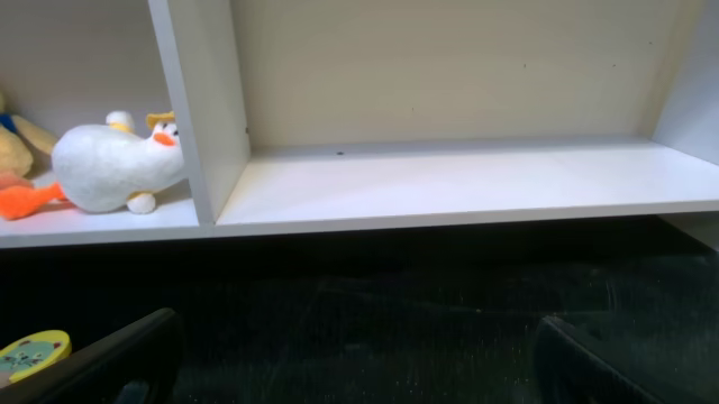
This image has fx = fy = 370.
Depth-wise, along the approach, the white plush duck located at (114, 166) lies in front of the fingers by 8.0 inches.
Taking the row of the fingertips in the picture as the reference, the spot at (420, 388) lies below it.
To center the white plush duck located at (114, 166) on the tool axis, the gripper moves 8.1 inches to the left and 1.6 inches down.
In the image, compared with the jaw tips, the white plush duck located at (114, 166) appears higher.
